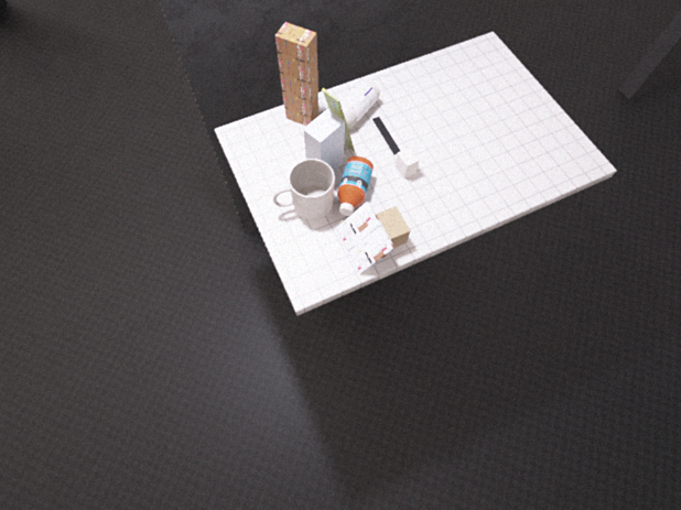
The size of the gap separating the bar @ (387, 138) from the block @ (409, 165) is 1 in.
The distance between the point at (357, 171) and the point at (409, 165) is 5 in.
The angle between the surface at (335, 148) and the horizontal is 90 degrees.
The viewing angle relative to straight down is 24 degrees.
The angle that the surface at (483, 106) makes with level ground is 0 degrees.
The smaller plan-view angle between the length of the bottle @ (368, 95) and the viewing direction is 33 degrees.
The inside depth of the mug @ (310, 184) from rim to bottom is 4 in.
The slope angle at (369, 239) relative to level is 43 degrees.
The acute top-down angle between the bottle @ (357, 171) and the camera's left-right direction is 74 degrees.
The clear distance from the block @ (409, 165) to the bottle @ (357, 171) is 2 in.
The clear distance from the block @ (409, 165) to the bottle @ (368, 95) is 6 in.
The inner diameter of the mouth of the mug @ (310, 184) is 4 in.
